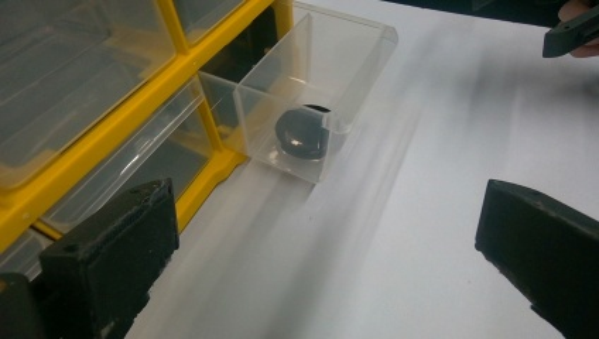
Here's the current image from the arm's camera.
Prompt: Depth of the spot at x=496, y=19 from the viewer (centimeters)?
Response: Approx. 43 cm

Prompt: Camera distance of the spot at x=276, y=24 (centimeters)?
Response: Approx. 29 cm

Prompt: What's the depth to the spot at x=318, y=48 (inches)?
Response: Approx. 11 in

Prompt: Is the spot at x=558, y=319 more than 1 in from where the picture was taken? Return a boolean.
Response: True

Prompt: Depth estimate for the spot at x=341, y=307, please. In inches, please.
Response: Approx. 9 in

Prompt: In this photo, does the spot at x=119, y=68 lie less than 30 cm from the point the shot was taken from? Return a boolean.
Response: True

